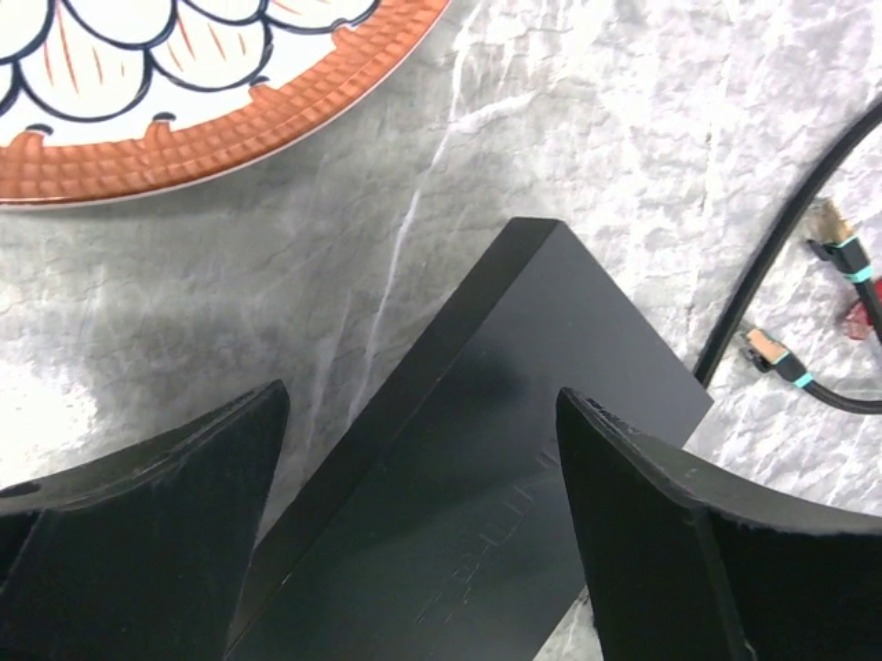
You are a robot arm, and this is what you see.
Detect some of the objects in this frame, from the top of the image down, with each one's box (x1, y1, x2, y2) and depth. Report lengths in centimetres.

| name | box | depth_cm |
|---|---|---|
| orange patterned plate | [0, 0, 448, 205] | 10.4 |
| red plastic part | [845, 280, 882, 340] | 25.3 |

